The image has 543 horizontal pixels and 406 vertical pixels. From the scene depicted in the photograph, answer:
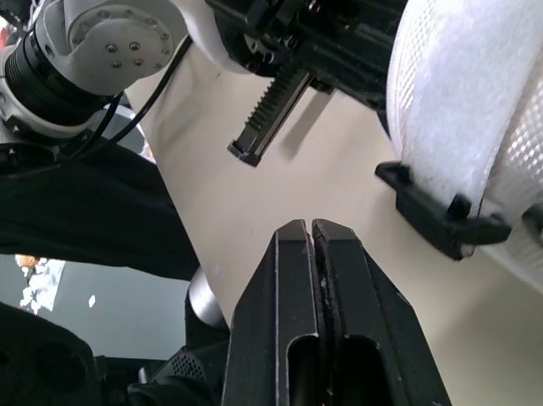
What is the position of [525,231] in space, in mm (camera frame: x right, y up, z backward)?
(47, -5, -71)

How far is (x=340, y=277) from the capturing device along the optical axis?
2.79 inches

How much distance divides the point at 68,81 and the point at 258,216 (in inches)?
5.20

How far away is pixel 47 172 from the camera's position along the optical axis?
0.272 m

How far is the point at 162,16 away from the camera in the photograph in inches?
7.40

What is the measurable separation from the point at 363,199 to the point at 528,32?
0.095 metres

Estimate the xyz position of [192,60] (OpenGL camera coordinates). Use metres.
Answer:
(-0.058, 0.105, -0.287)

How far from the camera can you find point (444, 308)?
12.2cm

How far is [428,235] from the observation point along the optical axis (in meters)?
0.081

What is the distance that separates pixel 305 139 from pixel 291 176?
1.9cm

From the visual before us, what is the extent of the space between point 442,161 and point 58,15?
0.207 m

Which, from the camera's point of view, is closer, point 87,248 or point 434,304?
point 434,304

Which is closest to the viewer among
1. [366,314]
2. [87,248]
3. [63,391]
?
[366,314]

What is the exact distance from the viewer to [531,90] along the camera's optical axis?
63mm

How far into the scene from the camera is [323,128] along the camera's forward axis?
0.585ft

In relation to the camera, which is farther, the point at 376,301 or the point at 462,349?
the point at 462,349

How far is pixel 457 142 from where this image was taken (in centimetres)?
7.5

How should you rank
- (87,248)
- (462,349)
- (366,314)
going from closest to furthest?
(366,314)
(462,349)
(87,248)

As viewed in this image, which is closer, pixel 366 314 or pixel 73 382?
pixel 366 314

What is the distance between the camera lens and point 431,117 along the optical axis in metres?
0.081

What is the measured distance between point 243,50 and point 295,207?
70 mm

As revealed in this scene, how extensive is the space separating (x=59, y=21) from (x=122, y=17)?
4.1cm

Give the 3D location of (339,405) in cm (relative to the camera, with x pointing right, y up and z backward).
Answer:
(1.1, -3.2, -6.2)
